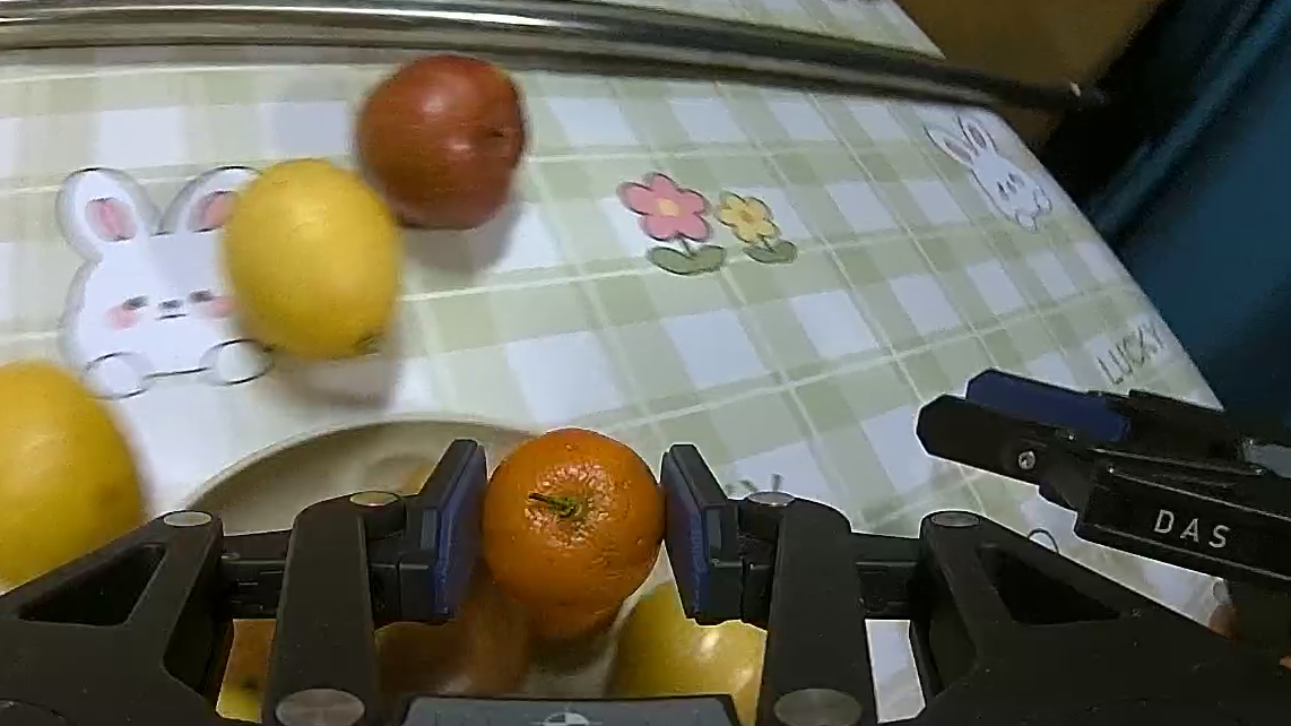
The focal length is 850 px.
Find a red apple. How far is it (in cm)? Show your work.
Position in the image: (442, 135)
Edge pixels: (353, 143), (526, 143)
Size in the image = 526 - 353 = 173 px
True size ~ 5.9 cm
Distance from the camera = focal length * true size / size in the image = 850 * 5.9 / 173 = 29.0 cm
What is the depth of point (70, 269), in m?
0.234
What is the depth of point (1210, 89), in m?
0.545
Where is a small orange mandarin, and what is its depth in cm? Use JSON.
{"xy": [573, 520], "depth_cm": 13.0}
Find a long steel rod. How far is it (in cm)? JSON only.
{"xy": [356, 17], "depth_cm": 33.5}
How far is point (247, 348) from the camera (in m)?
0.243
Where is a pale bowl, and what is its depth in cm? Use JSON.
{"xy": [311, 457], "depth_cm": 20.5}
